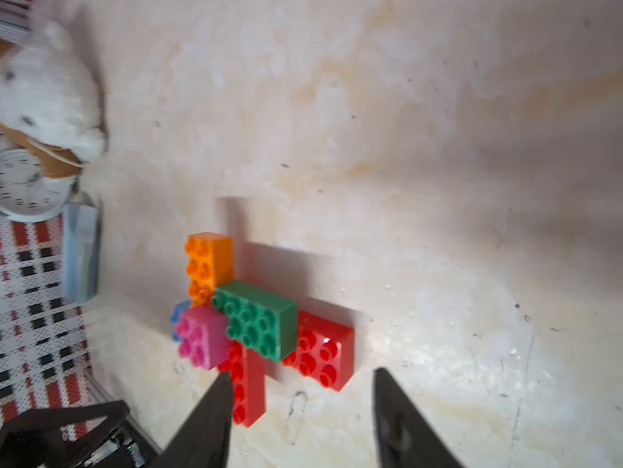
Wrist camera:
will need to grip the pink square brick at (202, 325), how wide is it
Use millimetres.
About 34 mm, judging by the image.
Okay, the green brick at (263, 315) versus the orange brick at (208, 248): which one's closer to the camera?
It looks like the green brick is nearer.
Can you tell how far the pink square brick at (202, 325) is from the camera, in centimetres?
Estimated at 18.8 cm.
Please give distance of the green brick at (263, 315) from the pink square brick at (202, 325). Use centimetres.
roughly 4.6 cm
